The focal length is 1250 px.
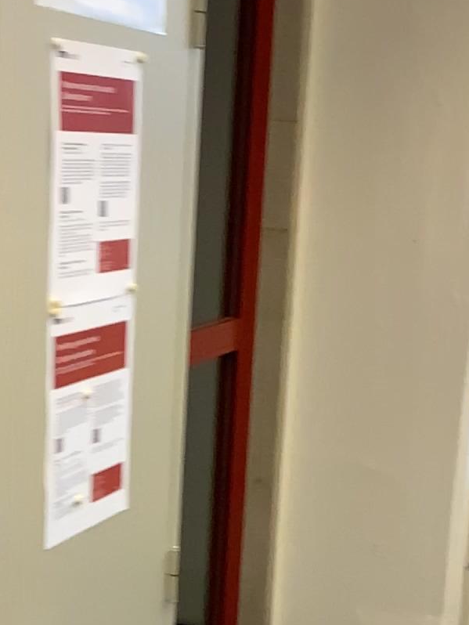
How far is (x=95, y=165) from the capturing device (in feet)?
5.03

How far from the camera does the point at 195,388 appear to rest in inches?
147

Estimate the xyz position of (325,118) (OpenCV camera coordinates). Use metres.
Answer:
(0.26, -0.56, 3.75)

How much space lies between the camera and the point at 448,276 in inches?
145

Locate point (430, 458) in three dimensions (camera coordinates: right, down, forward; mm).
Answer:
(593, 442, 3761)

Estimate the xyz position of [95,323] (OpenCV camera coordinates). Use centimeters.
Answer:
(-17, 1, 156)

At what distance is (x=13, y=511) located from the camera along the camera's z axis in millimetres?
1404

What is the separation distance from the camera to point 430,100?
366cm

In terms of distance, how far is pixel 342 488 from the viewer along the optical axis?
3.87 meters

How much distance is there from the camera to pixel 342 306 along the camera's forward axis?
381 cm

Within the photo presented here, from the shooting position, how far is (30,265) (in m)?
1.38

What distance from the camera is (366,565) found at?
12.7ft
